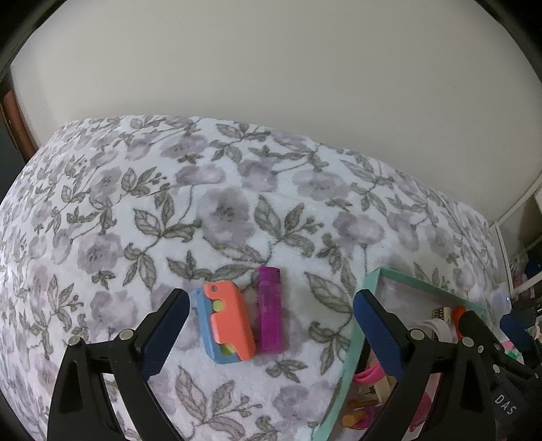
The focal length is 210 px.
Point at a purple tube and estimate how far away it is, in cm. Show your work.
Location: (270, 317)
Endpoints: (258, 310), (281, 309)
Size in the image = √((281 - 258)² + (310 - 309)²) = 23 px
True size ≈ 2.0 cm
Depth = focal length · true size / size in the image = 210 · 2.0 / 23 = 18.3 cm
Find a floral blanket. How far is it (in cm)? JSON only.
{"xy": [125, 210], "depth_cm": 21.8}
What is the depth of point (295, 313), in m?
0.18
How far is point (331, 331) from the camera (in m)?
0.18
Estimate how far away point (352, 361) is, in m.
0.15
